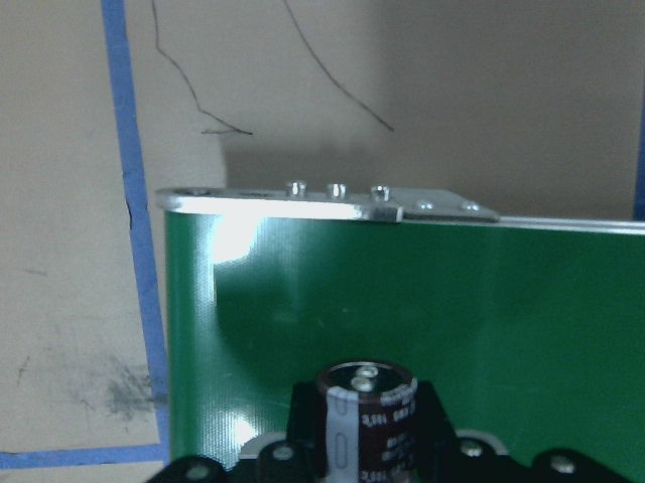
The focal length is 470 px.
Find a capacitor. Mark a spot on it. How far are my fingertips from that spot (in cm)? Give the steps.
Where the fingertips would meet: at (361, 410), depth ≈ 16.0 cm
Capacitor: at (366, 428), depth ≈ 13.1 cm
Ahead = object depth − fingertip depth = 13.1 − 16.0 = -2.9 cm
Right of the fingertips ≈ -0.1 cm
Down from the fingertips ≈ -0.6 cm
Total distance = √(ahead² + right² + down²) = √((-2.9)² + (-0.1)² + (-0.6)²) = 3.0 cm
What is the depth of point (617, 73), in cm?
21.5
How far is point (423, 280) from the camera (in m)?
0.159
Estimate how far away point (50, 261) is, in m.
0.228
